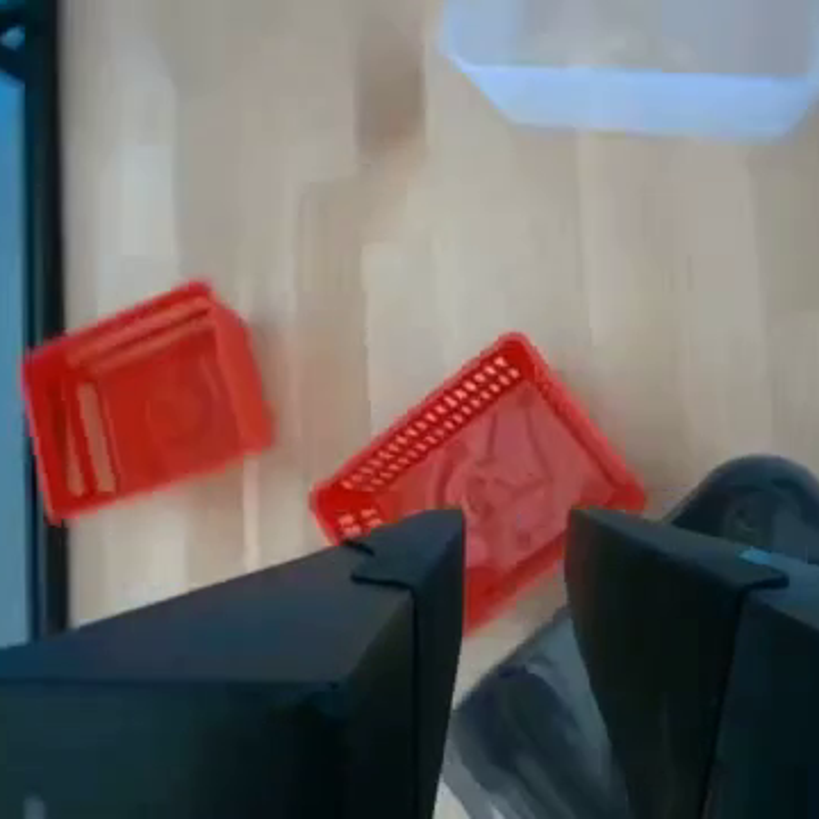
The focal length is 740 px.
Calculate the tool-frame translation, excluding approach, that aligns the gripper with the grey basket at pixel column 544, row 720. Right 35 mm and down 200 mm.
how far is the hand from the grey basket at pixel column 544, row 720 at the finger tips About 274 mm.
